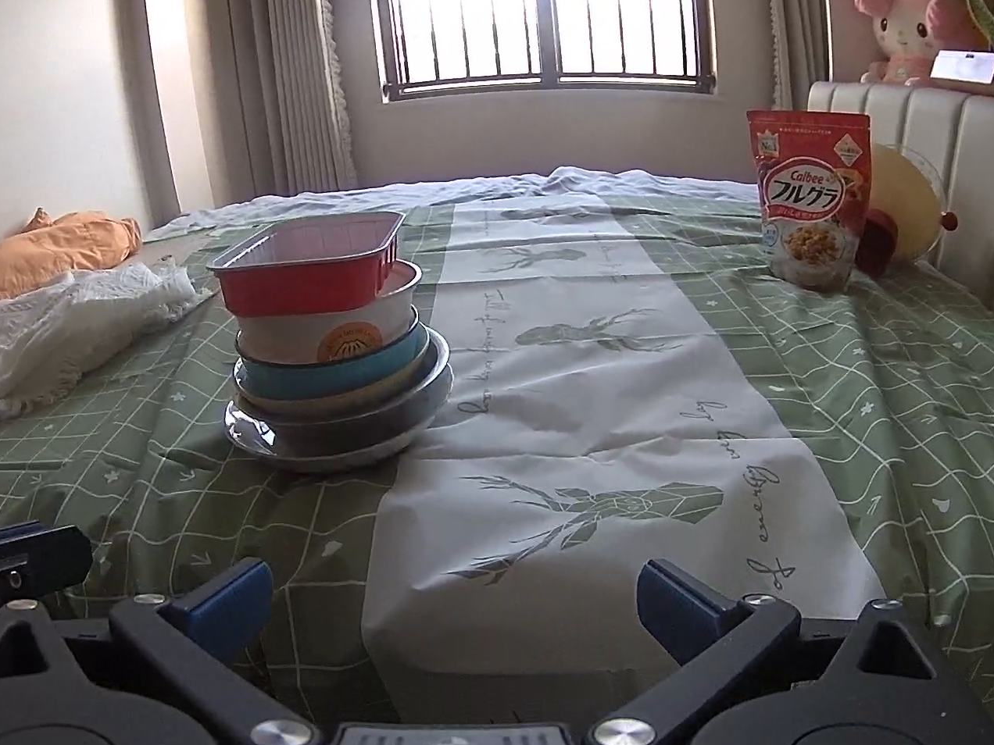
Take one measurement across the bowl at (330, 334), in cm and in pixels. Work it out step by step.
Real size ≈ 12.2 cm
Edges: (249, 355), (413, 295)
Size in pixels = sqrt((413 - 249)^2 + (355 - 295)^2) = 175 px
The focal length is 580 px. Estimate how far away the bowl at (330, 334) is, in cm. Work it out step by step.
Depth = focal length * real size / size in pixels = 580 * 12.2 / 175 = 40.4 cm
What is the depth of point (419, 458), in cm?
41.7
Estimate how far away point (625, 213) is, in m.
1.021
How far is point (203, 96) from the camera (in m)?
1.941
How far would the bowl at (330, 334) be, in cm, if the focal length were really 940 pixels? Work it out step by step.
Depth = focal length * real size / size in pixels = 940 * 12.2 / 175 = 65.5 cm
